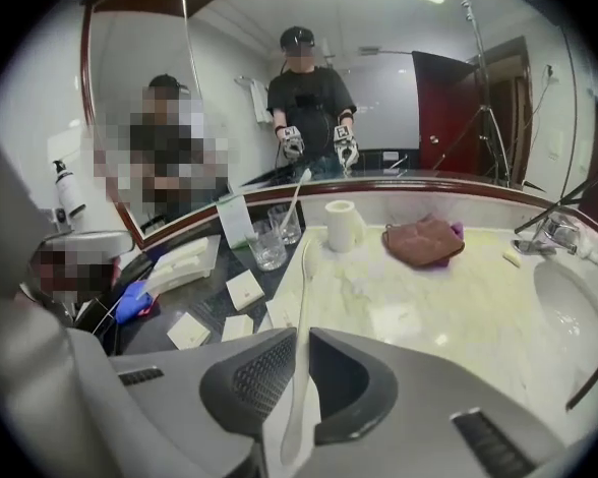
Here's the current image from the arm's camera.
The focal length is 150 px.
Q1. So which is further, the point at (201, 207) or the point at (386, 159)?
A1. The point at (386, 159).

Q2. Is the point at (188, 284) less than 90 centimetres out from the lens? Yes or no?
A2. Yes.

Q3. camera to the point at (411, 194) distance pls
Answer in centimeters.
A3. 33.2 centimetres.

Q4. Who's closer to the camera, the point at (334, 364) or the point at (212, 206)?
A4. The point at (334, 364).

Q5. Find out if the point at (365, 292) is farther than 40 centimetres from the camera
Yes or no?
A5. No.

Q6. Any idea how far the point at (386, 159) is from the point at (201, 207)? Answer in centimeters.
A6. 253.2 centimetres.

